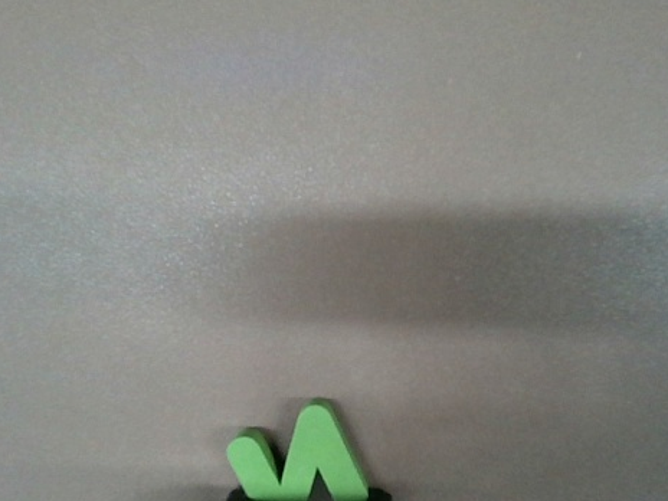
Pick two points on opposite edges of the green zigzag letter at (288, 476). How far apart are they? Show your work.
True size ≈ 3.1 cm
Endpoints: (246, 494), (352, 449)
Apparent size = √((352 - 246)² + (494 - 449)²) = 115 px
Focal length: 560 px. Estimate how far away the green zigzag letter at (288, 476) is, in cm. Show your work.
Depth = focal length × true size / apparent size = 560 × 3.1 / 115 = 15.1 cm
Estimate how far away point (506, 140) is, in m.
0.14
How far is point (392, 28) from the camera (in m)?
0.14
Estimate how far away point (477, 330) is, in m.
0.15
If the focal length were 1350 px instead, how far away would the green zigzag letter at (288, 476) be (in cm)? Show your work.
Depth = focal length × true size / apparent size = 1350 × 3.1 / 115 = 36.4 cm
